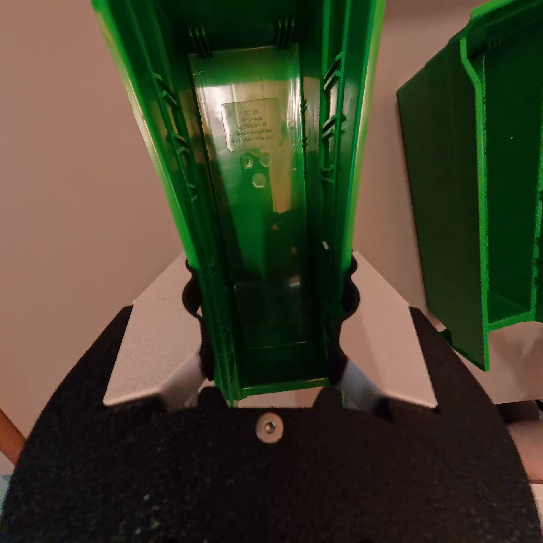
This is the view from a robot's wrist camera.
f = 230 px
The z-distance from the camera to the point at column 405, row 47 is 20.6 cm.
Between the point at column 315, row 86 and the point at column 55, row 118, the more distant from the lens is the point at column 55, row 118.
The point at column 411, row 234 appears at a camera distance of 27.3 cm.
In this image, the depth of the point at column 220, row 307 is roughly 15.8 cm.
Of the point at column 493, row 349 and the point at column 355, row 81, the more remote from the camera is the point at column 493, row 349.
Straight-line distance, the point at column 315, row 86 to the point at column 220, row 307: 15.1 cm.
